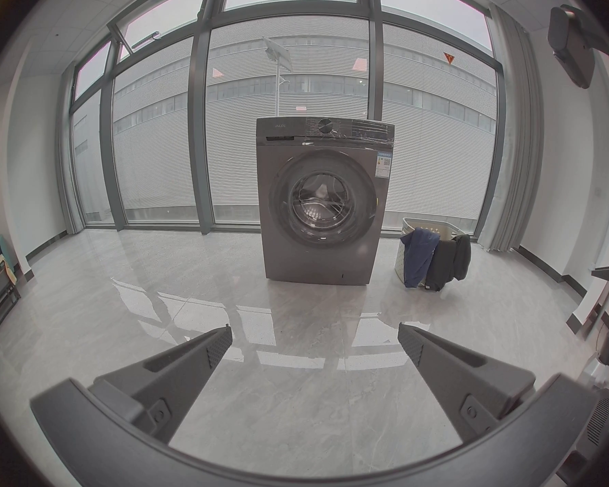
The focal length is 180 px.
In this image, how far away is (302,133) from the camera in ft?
2.13

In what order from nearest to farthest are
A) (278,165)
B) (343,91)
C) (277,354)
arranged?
(277,354)
(278,165)
(343,91)

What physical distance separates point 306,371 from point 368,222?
656 millimetres

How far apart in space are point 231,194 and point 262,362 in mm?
1440

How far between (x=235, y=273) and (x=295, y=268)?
1.333ft

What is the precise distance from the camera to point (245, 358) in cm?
59.3

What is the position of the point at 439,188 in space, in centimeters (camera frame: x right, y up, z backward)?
(130.6, 52.9, -142.1)

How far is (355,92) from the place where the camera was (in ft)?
3.63

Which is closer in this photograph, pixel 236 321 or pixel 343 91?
pixel 236 321

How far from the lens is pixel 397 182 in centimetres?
144.0

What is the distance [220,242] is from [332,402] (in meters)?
1.40

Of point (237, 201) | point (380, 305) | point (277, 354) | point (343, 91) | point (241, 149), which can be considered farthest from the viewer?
point (237, 201)

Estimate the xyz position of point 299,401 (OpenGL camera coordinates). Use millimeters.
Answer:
(-21, -508, -459)

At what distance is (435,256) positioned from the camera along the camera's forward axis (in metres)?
0.82

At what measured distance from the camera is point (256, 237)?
156.5 cm

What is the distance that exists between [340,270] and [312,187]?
0.46 m

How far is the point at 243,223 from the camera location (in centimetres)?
168.8

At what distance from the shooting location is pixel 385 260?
48.55 inches

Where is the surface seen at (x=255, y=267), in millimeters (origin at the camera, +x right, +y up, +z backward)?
(-320, -159, -1144)

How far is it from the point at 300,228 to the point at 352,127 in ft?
1.63

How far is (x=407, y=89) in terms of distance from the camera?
3.465ft

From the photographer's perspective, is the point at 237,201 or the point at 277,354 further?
the point at 237,201

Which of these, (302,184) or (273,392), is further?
(302,184)
